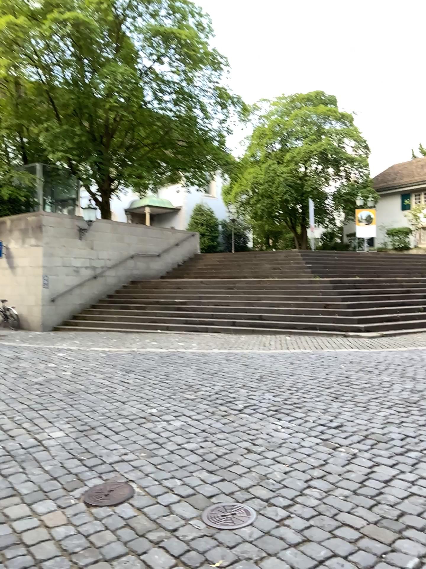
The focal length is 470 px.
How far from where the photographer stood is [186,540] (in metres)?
2.39

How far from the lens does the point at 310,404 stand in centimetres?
472

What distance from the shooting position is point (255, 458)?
11.2 feet

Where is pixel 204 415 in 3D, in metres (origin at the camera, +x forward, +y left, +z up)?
(4.48, 0.09, -1.25)

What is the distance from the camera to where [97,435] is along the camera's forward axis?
3.95m

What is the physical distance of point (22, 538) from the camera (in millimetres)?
2461

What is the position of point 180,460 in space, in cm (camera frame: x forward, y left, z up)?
(341, 25, -127)

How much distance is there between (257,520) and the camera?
2.56 metres

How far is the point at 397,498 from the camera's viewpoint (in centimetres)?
275

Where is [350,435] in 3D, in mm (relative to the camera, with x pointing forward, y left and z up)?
(3812, -1100, -1228)

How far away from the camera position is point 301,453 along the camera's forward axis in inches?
137

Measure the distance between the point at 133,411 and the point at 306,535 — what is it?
100 inches

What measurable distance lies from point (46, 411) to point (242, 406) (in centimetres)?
192

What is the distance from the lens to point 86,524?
8.43 feet
